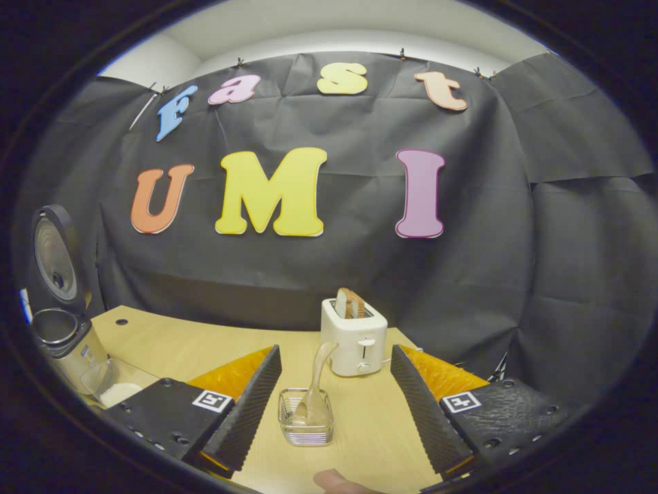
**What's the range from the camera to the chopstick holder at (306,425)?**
20.2 cm or so.

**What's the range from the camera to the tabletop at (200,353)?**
47.8 cm or so.

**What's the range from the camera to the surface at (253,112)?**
67.7 cm or so.

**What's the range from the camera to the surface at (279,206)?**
66.0 cm or so.

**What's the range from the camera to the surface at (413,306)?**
67.6 cm or so.

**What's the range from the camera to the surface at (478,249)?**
61.7 cm or so.

